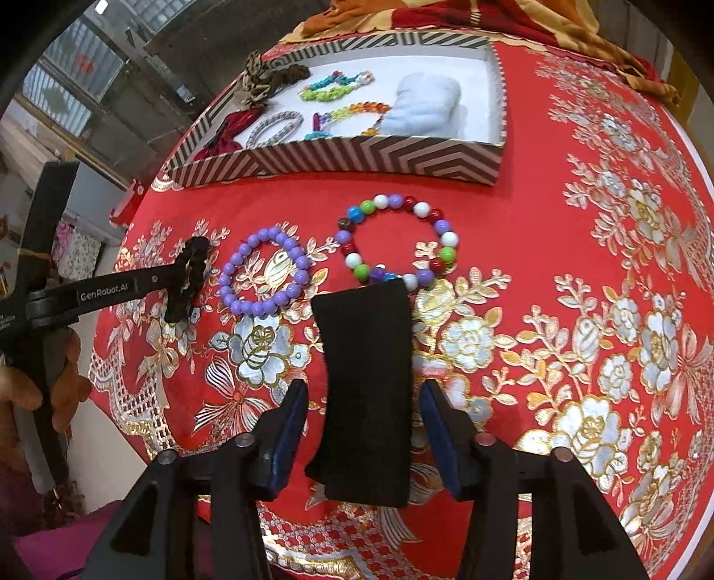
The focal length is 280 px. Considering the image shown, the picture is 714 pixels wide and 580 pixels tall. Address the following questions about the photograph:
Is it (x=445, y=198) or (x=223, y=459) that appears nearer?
(x=223, y=459)

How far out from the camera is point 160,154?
113.1 centimetres

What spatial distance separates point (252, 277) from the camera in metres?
0.181

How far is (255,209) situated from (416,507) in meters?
0.235

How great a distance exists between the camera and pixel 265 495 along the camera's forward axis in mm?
62

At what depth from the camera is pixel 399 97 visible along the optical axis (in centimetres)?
14.9

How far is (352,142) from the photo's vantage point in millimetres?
146

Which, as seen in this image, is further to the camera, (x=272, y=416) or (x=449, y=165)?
(x=449, y=165)

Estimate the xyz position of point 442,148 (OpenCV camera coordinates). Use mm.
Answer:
(47, -96, 131)

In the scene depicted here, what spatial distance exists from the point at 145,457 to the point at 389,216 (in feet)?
0.969

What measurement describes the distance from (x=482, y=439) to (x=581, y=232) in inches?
5.89

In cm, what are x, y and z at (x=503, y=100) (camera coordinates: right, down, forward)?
(9.5, -14.2, 12.1)

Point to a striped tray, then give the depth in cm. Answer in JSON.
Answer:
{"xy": [357, 156], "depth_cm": 16.0}

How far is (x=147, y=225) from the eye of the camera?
0.257 m

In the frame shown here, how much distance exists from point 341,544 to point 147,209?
409mm

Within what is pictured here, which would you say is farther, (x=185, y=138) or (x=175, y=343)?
(x=185, y=138)

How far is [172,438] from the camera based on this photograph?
0.170 metres

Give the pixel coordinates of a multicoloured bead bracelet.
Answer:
[421, 209]

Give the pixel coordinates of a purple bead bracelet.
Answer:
(227, 268)

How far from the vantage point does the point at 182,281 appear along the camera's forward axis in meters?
0.188

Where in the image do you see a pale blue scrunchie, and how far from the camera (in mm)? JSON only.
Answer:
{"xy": [424, 107], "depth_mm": 132}
